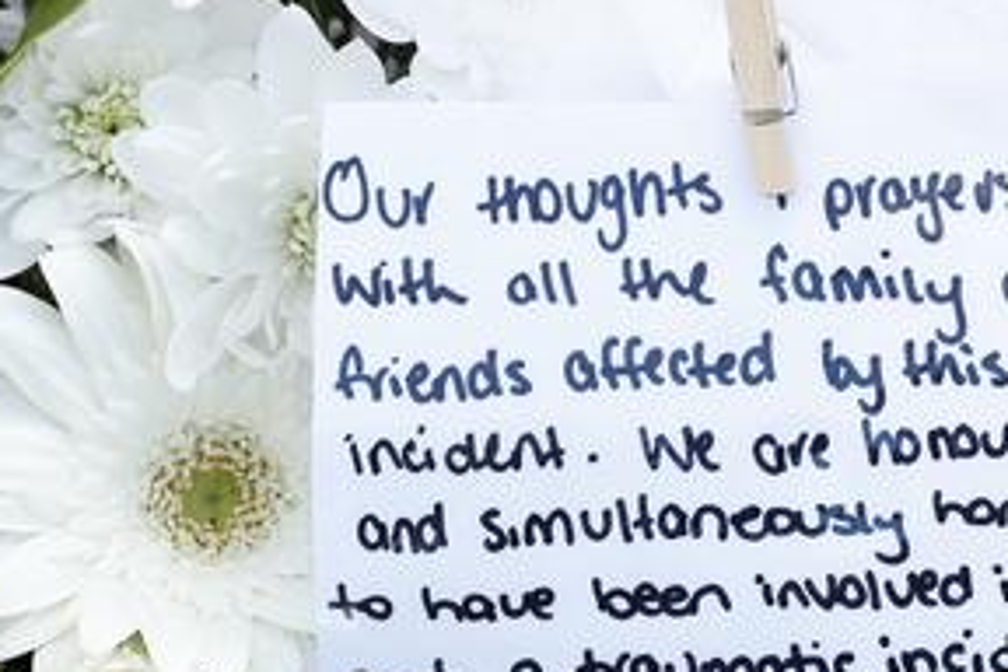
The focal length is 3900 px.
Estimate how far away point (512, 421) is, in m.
0.564
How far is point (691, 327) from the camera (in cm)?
56.1
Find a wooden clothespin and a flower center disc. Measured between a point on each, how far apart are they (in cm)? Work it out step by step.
Wooden clothespin: at (761, 78), depth ≈ 55.6 cm
Flower center disc: at (218, 491), depth ≈ 57.9 cm
Difference across the image ≈ 9.9 cm
Depth difference = 57.9 − 55.6 = 2.3 cm
Straight-line distance = √(difference across the image² + depth difference²) = √(9.9² + 2.3²) = 10.2 cm
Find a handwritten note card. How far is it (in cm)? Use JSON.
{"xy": [750, 474], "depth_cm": 56.1}
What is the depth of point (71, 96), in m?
0.578
